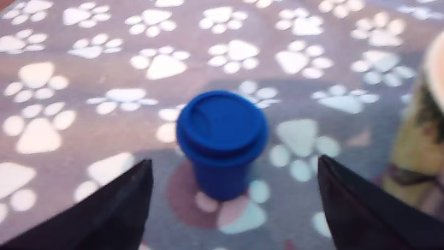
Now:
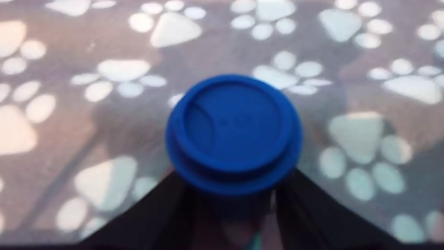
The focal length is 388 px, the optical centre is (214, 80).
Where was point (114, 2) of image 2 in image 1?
[120, 48]
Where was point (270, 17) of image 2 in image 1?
[239, 57]
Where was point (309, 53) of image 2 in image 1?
[267, 81]
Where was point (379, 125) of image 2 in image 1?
[315, 129]
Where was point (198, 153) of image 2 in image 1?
moved
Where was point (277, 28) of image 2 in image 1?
[244, 65]
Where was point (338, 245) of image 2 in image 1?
on the gripper
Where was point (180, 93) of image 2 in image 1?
[168, 109]
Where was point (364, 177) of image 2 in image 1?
[304, 166]
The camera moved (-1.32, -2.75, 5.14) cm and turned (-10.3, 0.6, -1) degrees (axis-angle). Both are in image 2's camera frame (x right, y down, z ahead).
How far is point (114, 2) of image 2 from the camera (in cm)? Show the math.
Match in image 1: (120, 48)
Lens distortion: small
With the camera's turn undone = (120, 48) rotated by (10.3, -0.6, 1) degrees = (114, -26)
Shift in y = -26 - 2 = -28 px
Pixels from centre = -26 - 80 = -106 px
Depth = (focal length * move down - pixels from centre * move ahead) / shift = (388 * (-2.75) - (-106) * 5.14) / (-28) = (-1067 - (-544.84)) / (-28) = -522.16 / (-28) = 18.6 cm
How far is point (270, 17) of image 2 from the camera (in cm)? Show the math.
Match in image 1: (239, 57)
Lens distortion: small
With the camera's turn undone = (239, 57) rotated by (10.3, -0.6, 1) degrees = (237, -14)
Shift in x = 237 - 270 = -33 px
Pixels from centre = 237 - 214 = 23 px
Depth = (focal length * move right - pixels from centre * move ahead) / shift = (388 * (-1.32) - 23 * 5.14) / (-33) = (-512.16 - 118.22) / (-33) = -630.38 / (-33) = 19.1 cm
